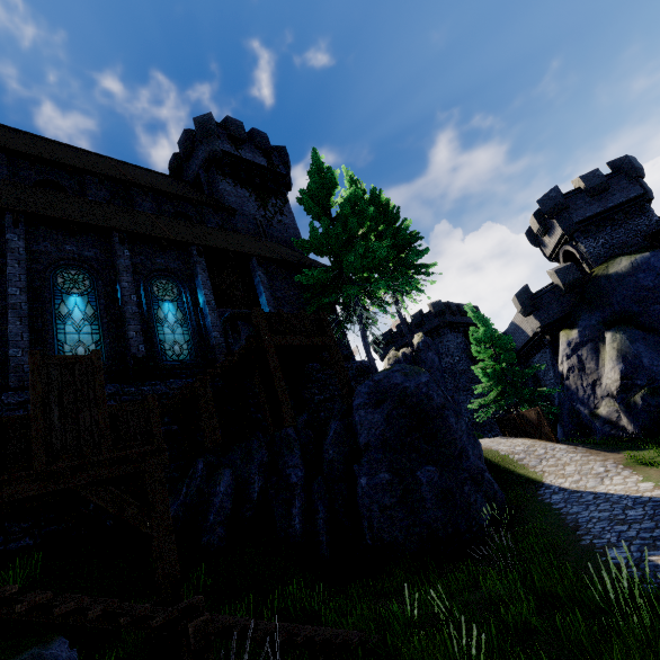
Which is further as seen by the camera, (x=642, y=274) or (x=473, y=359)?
(x=473, y=359)

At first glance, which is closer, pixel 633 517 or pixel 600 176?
pixel 633 517

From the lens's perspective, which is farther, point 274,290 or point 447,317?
point 447,317

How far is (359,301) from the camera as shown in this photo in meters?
16.6

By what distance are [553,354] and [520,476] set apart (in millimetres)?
14766

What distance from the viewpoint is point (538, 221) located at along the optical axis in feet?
101

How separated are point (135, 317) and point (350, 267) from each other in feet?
28.6

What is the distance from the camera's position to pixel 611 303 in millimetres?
23975

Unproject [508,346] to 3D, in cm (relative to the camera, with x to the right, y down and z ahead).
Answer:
(1305, 123, 2686)

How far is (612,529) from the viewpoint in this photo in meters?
9.42

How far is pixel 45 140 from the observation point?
2025 centimetres

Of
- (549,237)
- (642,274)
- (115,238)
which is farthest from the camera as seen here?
(549,237)

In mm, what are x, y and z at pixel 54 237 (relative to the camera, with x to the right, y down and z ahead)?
(-9408, -3161, 12073)

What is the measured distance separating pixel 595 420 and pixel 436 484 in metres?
16.4

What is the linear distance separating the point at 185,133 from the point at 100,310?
19.5 m

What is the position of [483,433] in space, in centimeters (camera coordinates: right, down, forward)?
(1644, 1109, 3897)

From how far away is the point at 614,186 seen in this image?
27391 millimetres

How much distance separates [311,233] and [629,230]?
24.8 meters

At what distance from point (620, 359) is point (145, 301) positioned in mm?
25004

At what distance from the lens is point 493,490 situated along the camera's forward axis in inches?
507

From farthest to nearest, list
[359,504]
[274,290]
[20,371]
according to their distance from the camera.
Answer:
[274,290]
[359,504]
[20,371]

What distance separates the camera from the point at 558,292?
2748 cm

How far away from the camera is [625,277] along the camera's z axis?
2379 centimetres
